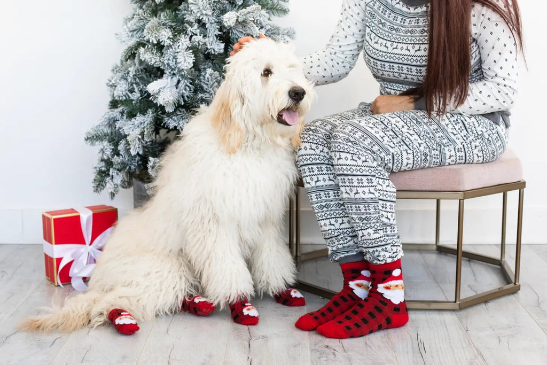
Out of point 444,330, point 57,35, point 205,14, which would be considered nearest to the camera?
point 444,330

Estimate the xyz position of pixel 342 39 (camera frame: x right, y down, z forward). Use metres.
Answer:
(0.25, -0.52, 2.17)

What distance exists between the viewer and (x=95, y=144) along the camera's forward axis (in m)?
2.38

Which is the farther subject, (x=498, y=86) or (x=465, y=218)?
(x=465, y=218)

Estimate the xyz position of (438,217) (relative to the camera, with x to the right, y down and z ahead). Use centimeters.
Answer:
(74, 16, 266)

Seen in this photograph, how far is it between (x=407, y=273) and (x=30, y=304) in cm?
143

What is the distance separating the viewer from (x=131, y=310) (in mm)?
1873

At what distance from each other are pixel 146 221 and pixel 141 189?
468mm

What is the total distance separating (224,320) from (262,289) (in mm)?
191

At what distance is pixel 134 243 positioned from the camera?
2025 mm

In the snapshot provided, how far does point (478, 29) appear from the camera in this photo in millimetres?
1859

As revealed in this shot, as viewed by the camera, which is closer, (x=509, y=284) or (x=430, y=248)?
(x=509, y=284)

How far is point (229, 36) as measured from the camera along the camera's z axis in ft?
7.45

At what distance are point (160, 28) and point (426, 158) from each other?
1063 millimetres

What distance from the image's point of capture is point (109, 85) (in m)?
2.34

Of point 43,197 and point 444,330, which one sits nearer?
point 444,330

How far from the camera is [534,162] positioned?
276 centimetres

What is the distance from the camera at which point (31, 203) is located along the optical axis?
2.83 m

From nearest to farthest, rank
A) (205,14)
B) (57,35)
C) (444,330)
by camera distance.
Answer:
(444,330), (205,14), (57,35)

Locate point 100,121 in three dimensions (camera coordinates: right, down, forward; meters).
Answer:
(-0.70, -0.25, 2.38)

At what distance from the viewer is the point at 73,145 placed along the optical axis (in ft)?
9.16

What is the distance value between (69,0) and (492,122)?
1880 mm

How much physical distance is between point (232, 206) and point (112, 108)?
865mm
